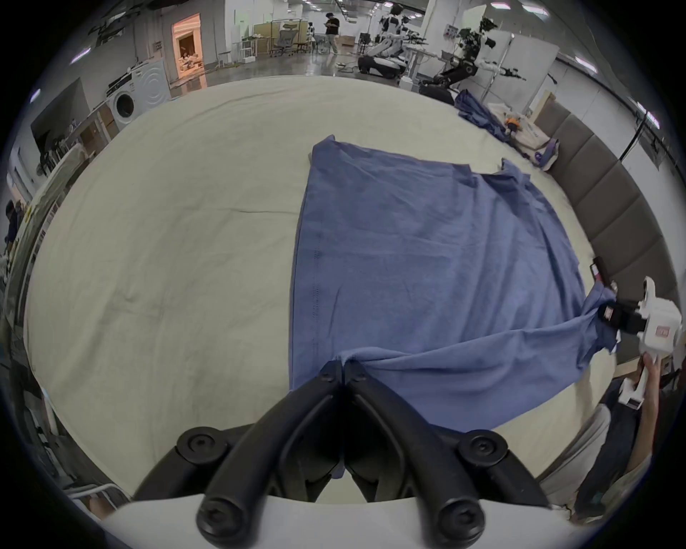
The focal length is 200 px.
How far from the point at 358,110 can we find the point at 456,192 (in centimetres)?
29.8

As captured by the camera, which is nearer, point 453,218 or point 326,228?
point 326,228

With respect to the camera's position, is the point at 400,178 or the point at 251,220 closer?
the point at 251,220

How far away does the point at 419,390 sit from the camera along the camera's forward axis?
0.140 m

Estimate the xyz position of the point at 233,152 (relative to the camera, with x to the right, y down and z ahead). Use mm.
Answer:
(-171, -192, 248)

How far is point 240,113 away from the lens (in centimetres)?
31.7

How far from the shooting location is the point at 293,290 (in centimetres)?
17.0

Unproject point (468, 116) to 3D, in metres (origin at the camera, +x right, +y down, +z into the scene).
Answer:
(0.472, -0.600, 0.509)

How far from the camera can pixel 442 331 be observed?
0.559 ft

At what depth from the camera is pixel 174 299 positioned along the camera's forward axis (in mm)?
150

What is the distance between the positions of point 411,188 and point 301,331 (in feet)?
0.737

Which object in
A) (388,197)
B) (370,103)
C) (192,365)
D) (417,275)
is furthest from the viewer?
(370,103)

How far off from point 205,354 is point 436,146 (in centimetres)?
48.5

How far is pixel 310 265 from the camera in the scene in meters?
0.182

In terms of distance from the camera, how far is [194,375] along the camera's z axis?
0.415ft

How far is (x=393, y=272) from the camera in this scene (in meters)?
0.190

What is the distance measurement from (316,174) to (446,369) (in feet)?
0.838

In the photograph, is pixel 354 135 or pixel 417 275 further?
pixel 354 135

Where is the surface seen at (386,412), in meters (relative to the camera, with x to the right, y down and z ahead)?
(0.016, 0.050, 0.062)

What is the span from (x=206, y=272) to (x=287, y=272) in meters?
0.081

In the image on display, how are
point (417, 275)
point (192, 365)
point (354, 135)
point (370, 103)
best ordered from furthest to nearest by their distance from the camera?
point (370, 103) > point (354, 135) > point (417, 275) > point (192, 365)

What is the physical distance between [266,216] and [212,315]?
11.4 centimetres

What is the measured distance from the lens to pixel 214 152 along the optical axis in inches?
9.68
